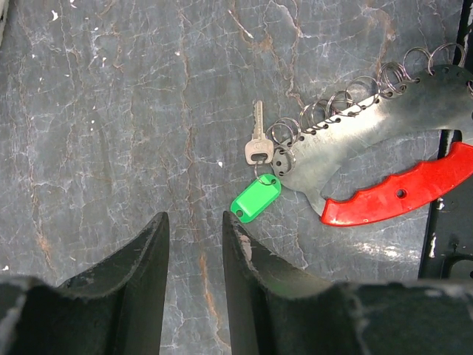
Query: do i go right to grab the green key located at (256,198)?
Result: yes
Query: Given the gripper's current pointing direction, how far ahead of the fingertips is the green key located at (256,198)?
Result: 2.8 in more.
